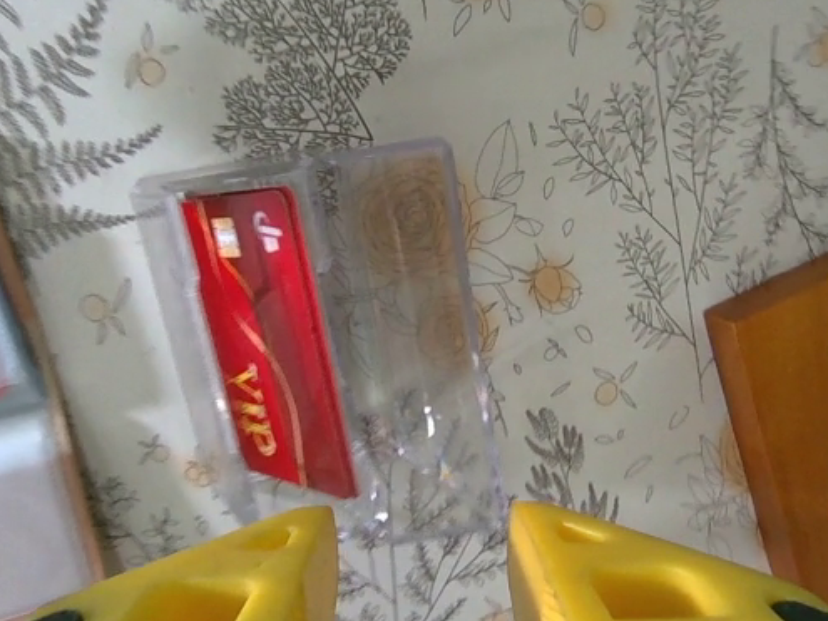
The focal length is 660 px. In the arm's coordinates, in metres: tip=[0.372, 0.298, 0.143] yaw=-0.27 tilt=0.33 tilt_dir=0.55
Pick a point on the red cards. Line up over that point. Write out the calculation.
Red cards: pixel (265, 364)
Going straight down, the gripper lands at: (351, 368)
Error right in the image ≈ -0.021 m
Error up in the image ≈ -0.003 m
Image right, in the arm's axes = (cos(yaw), sin(yaw)) = (cos(-0.27), sin(-0.27)) = (0.964, -0.267)
Image up, in the arm's axes = (-sin(yaw), cos(yaw)) = (0.267, 0.964)
Move = error right × image right + error up × image up = -0.021 × (0.964, -0.267) + (-0.003) × (0.267, 0.964) = (-0.021, 0.003) m
Target = tip + move = (0.372, 0.298) + (-0.021, 0.003) = (0.351, 0.301) m
Distance to move = √((-0.021)² + 0.003²) = 0.021 m
Lined up to begin with (within 0.02 m)? 0.021 ≥ 0.02, so no
